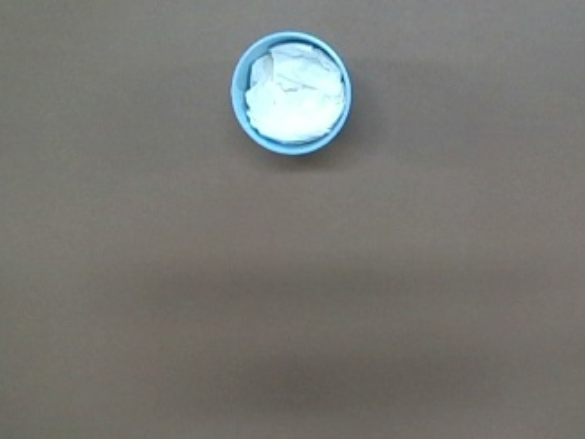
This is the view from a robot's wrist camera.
Input: What is the depth value of the spot at (105, 376)?
Output: 63.2 cm.
Input: What's the straight distance from the spot at (584, 182) over to the spot at (357, 54)?
Output: 21.4 cm.
Input: What's the depth to the spot at (184, 421)?
Output: 63.3 cm.
Input: Q: distance between the spot at (117, 304) and the spot at (184, 421)?
Output: 12.2 cm.
